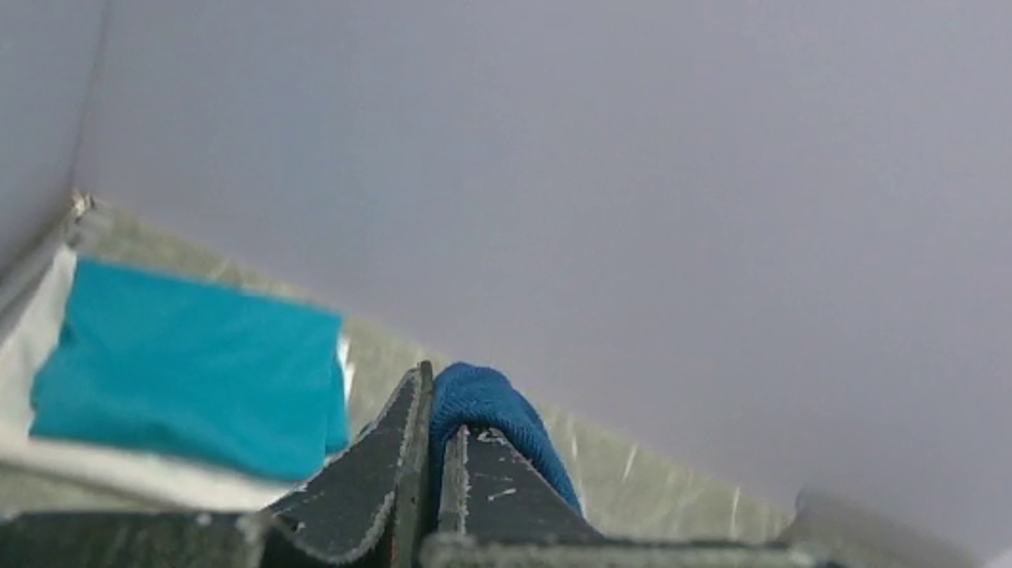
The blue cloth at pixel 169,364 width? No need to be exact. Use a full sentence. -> The true width of the blue cloth at pixel 169,364 is 9 inches.
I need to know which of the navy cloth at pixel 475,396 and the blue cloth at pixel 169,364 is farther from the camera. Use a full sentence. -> From the camera's viewpoint, the farther of the navy cloth at pixel 475,396 and the blue cloth at pixel 169,364 is the blue cloth.
